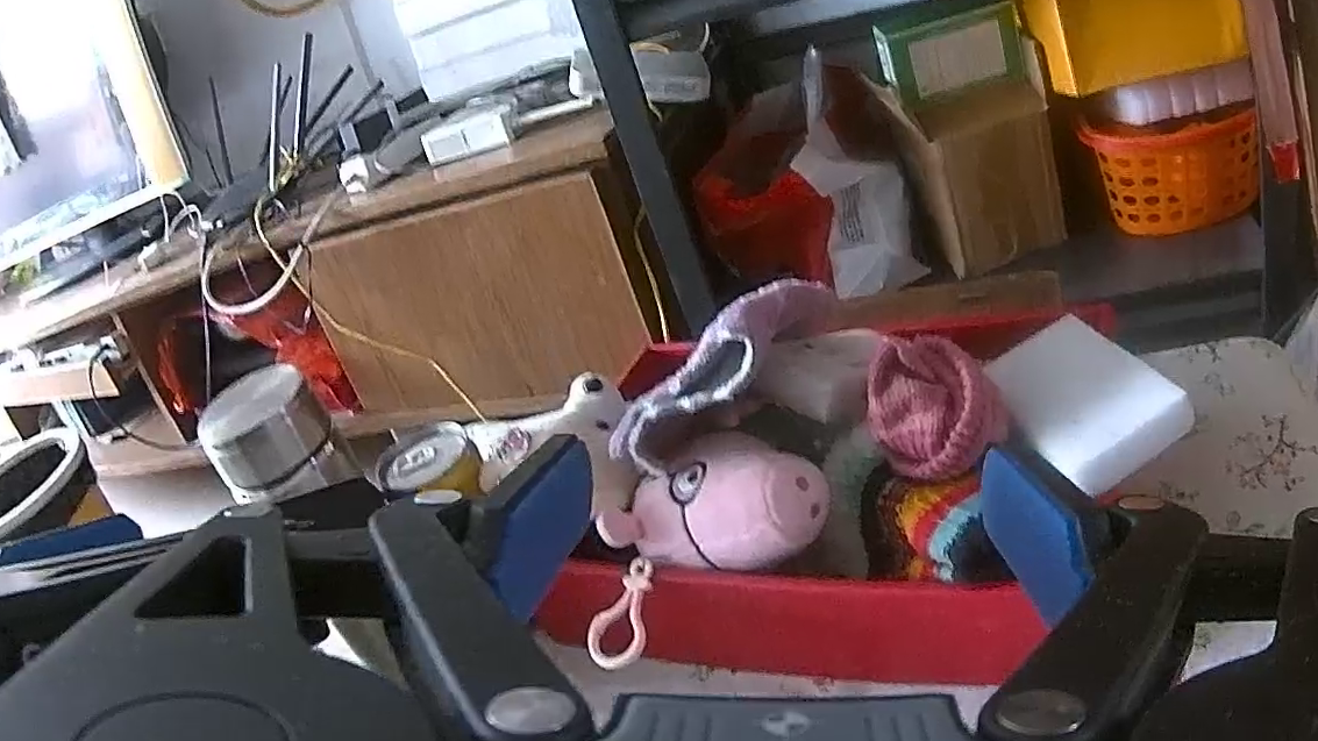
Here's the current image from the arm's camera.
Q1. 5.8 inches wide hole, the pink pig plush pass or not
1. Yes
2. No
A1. 1

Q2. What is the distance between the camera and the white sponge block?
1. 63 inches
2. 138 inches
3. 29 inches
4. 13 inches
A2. 4

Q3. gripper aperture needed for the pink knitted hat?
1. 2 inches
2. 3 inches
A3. 1

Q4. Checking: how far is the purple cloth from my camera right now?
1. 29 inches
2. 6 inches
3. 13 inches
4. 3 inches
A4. 3

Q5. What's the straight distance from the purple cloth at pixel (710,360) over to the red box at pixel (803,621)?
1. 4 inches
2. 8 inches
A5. 1

